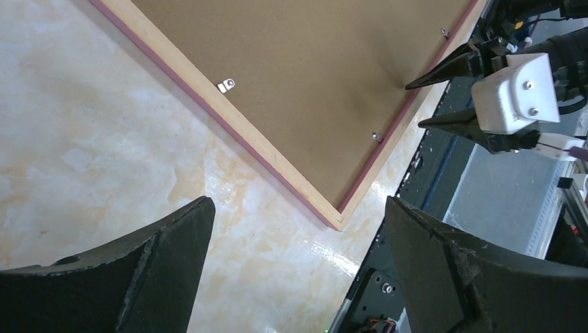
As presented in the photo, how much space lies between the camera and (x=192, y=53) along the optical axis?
9.58 inches

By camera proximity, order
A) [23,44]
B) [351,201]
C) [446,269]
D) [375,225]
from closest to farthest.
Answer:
[446,269]
[23,44]
[351,201]
[375,225]

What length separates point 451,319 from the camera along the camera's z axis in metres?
0.087

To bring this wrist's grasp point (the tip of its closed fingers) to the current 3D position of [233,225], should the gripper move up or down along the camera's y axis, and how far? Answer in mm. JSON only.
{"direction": "down", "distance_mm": 36}

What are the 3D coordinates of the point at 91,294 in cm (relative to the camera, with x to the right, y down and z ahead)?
(-4.4, 2.7, 6.3)

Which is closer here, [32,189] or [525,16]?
[32,189]

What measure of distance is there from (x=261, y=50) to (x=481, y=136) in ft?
0.758

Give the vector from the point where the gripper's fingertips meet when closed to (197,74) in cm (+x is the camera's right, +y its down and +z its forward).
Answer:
(-7.9, -9.1, 8.4)

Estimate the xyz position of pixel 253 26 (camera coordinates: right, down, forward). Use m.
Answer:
(-0.041, -0.128, 0.271)

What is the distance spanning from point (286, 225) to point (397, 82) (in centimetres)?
22.4

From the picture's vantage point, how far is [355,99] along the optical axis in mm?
340

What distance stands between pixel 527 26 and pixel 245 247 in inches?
24.65

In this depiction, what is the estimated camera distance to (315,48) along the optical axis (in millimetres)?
309

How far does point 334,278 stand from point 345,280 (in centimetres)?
2.0

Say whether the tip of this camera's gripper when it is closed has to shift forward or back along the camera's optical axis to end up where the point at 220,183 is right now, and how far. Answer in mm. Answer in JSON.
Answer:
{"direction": "forward", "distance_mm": 121}

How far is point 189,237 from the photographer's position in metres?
0.119

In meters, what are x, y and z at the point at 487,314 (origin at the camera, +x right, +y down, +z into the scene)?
(0.045, 0.035, 0.070)

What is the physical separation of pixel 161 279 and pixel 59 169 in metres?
0.169

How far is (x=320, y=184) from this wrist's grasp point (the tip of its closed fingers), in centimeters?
17.2

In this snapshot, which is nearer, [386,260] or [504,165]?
[386,260]

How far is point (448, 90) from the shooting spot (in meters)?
0.446

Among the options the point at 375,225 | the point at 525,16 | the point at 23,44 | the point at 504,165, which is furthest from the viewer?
the point at 504,165

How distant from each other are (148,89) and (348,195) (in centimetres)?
22.6

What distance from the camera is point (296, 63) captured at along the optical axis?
298mm

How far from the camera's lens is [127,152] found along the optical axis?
0.227 m

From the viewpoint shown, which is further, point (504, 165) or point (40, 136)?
point (504, 165)

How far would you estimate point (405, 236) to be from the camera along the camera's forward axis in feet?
0.408
